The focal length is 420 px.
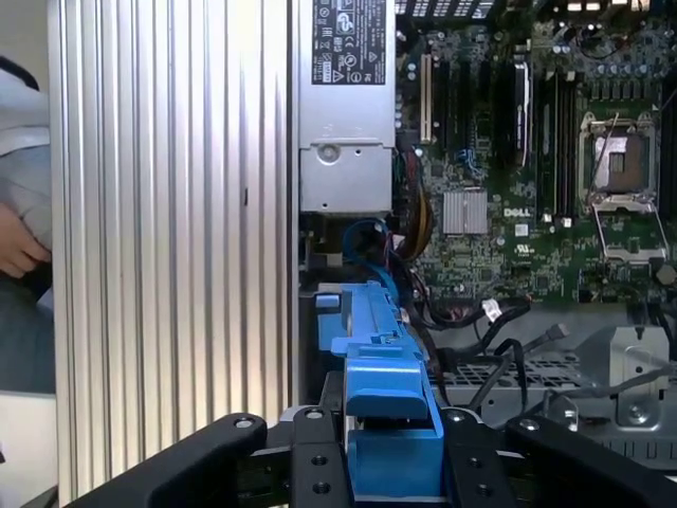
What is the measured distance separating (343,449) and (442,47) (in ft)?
1.389

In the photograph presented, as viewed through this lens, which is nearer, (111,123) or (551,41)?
(551,41)

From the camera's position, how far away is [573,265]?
42.5 centimetres

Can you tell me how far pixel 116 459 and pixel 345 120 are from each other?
0.451 metres

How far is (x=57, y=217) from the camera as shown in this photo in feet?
1.514

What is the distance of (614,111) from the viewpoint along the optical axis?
41.4 centimetres

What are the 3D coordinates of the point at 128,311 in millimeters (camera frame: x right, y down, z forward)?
(-234, 58, 461)

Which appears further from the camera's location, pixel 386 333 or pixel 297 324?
pixel 297 324

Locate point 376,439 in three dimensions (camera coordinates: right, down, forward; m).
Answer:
(0.009, 0.044, 0.101)

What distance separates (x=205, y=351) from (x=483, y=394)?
31.1 cm

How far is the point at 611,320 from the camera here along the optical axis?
1.426 ft

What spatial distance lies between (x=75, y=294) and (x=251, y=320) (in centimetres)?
20.1

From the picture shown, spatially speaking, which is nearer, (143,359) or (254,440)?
(254,440)

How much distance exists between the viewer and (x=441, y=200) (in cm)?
42.4

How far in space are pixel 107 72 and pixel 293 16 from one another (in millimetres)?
279

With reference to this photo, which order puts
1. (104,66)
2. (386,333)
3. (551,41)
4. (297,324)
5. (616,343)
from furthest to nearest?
1. (104,66)
2. (551,41)
3. (616,343)
4. (297,324)
5. (386,333)

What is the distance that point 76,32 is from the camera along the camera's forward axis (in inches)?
17.72

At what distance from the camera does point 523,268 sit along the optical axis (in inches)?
16.74

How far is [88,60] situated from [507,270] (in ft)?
1.644

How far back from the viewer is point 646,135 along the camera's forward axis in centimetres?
41.5

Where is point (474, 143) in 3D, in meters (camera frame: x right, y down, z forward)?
(0.136, -0.117, 0.421)

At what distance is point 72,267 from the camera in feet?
1.519

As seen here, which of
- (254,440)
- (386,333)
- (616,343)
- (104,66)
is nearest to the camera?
(254,440)
